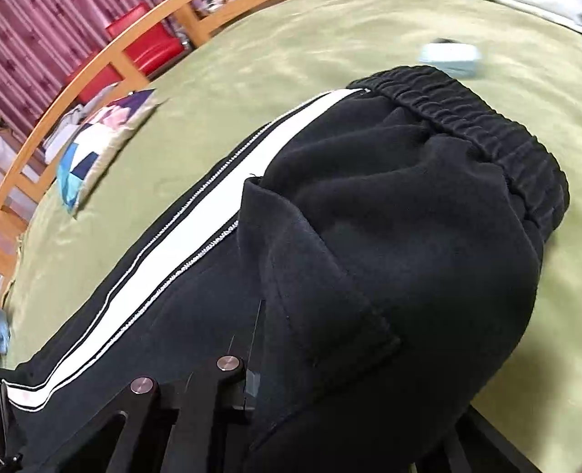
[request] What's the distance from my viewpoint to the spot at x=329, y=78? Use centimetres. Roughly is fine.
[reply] Roughly 31 centimetres.
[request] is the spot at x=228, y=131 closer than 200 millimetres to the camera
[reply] No.
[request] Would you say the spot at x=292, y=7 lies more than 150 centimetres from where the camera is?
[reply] No.
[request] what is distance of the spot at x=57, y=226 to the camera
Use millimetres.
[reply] Roughly 575 millimetres.
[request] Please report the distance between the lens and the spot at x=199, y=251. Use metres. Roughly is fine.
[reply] Roughly 0.18 metres.
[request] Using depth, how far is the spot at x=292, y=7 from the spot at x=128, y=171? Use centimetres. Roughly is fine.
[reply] Roughly 73 centimetres.
